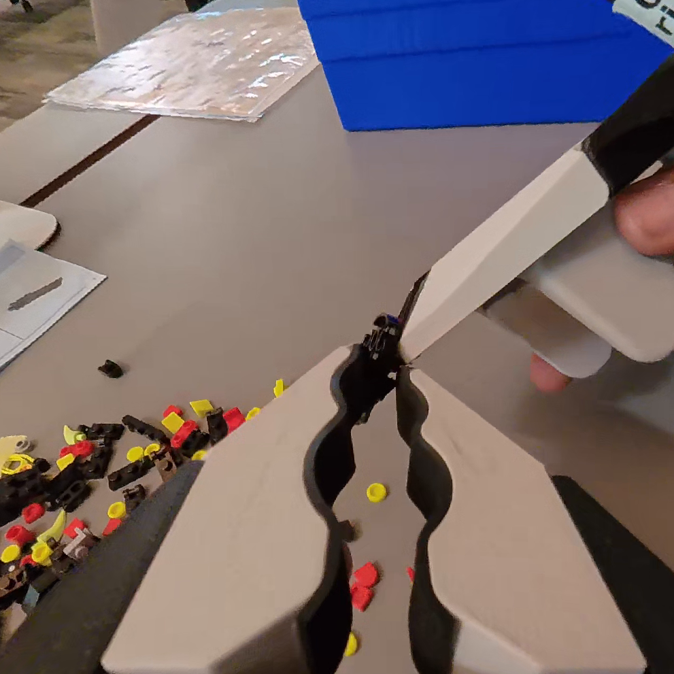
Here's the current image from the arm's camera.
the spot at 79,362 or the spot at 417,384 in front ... the spot at 417,384
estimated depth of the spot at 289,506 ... 8.5 centimeters
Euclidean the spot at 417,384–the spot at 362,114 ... 35.3 centimeters
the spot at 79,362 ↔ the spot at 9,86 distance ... 356.9 centimeters
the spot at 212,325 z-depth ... 32.3 centimeters
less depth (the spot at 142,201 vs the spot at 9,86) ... the spot at 142,201
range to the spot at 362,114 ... 43.0 centimeters
